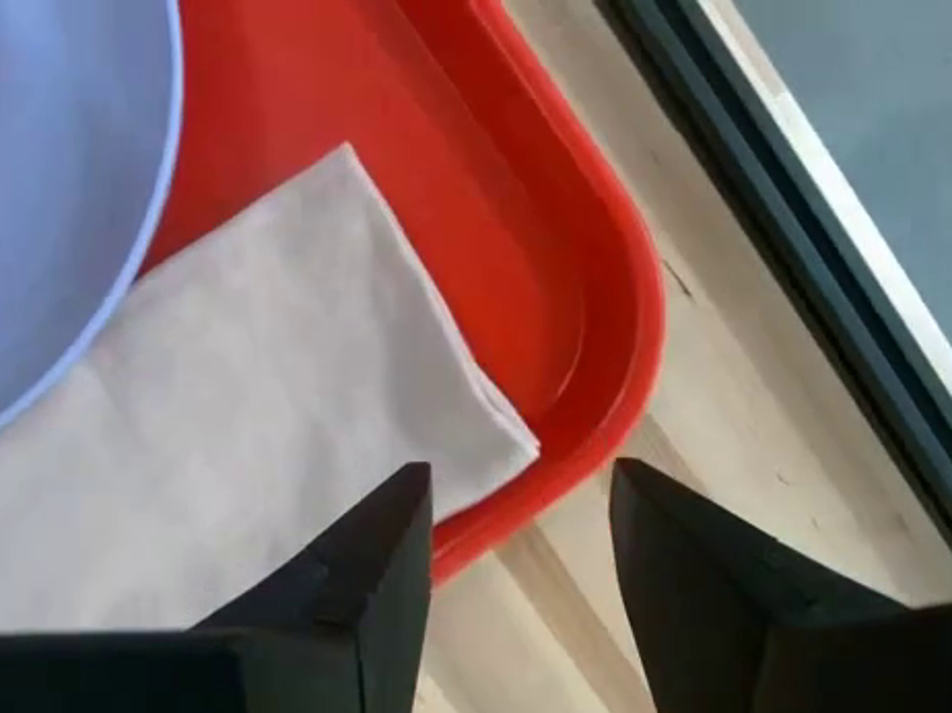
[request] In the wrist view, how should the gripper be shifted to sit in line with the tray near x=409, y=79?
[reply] left: 2.7 cm, up: 7.0 cm
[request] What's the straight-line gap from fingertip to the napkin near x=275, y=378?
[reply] 13.1 cm
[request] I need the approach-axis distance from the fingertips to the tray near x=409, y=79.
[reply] 16.0 cm
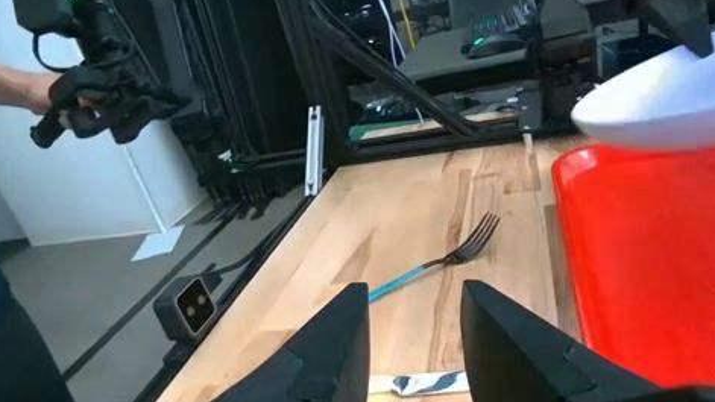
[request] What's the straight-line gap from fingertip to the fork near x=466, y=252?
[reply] 39.6 cm
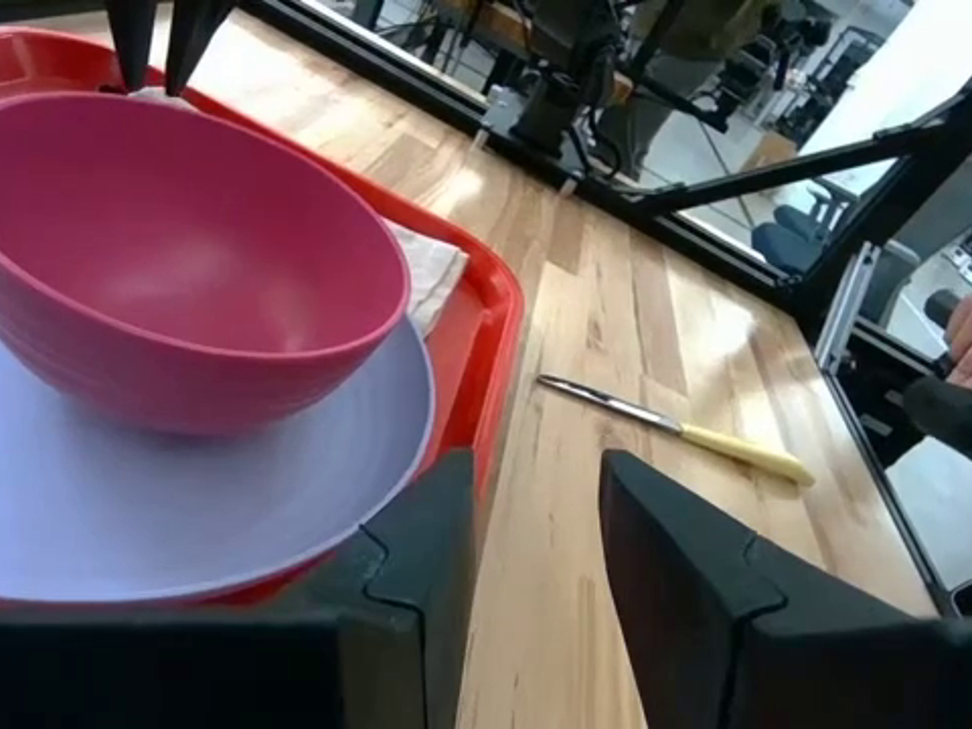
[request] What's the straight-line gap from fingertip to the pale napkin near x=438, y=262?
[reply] 35.6 cm
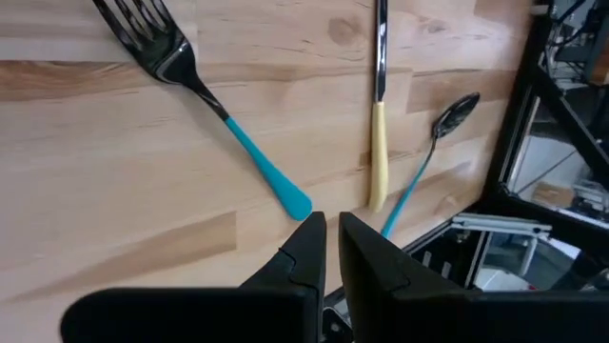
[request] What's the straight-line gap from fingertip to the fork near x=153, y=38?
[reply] 12.2 cm
